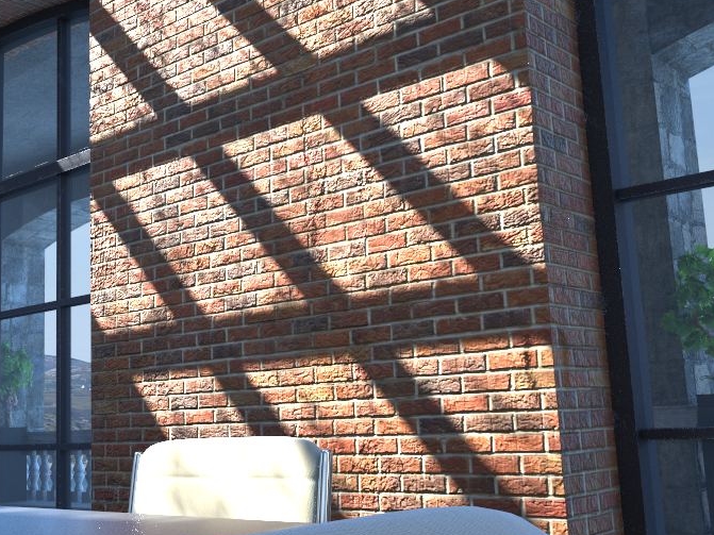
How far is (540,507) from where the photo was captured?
2.98 m

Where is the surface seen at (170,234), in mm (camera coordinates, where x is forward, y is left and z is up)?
(4211, 840, 149)

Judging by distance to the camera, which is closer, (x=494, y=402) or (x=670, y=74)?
(x=494, y=402)

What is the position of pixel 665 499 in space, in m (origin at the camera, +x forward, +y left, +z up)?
(3.22, -1.03, -0.77)

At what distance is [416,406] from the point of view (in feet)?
10.8

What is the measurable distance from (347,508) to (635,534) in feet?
3.25

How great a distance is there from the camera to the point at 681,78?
131 inches

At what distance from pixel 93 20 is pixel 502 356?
9.55 ft

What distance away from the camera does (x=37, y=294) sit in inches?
224

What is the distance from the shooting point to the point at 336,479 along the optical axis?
349cm

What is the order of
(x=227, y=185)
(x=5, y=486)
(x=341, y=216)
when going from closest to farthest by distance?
(x=341, y=216)
(x=227, y=185)
(x=5, y=486)

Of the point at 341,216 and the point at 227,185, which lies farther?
the point at 227,185

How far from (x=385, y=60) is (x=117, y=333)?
186 cm

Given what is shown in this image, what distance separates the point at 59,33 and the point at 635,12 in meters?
3.70

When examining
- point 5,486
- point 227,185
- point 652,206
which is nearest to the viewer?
point 652,206

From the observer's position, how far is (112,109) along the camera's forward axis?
4.58 metres

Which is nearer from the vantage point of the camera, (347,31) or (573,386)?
(573,386)

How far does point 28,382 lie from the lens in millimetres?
5674

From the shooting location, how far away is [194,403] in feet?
13.2

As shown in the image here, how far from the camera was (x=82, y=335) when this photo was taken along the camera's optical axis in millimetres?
5369

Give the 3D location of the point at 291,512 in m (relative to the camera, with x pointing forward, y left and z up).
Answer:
(1.70, 0.12, -0.44)

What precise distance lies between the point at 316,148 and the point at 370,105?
295mm

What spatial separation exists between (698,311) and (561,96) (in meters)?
0.86
